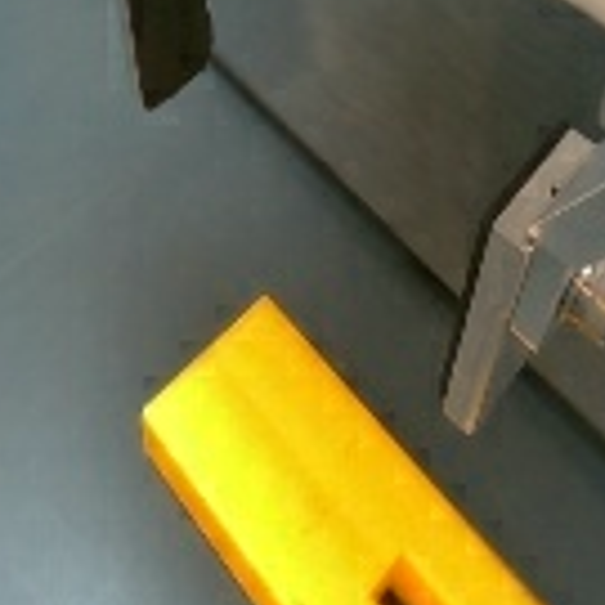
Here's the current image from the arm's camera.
1. quick check: pixel [11, 584] or pixel [78, 87] closer to cam?
A) pixel [11, 584] B) pixel [78, 87]
A) pixel [11, 584]
2. For pixel [203, 454] and pixel [78, 100], whose distance to the camera is larger?
A) pixel [203, 454] B) pixel [78, 100]
B) pixel [78, 100]
3. Which one is closer to the lens, pixel [212, 73] or pixel [441, 589], in this image?
A) pixel [441, 589] B) pixel [212, 73]
A) pixel [441, 589]
4. What's the range from the camera to pixel [190, 56]?
A) 3.0 inches B) 30.9 inches C) 14.1 inches D) 6.5 inches
D) 6.5 inches
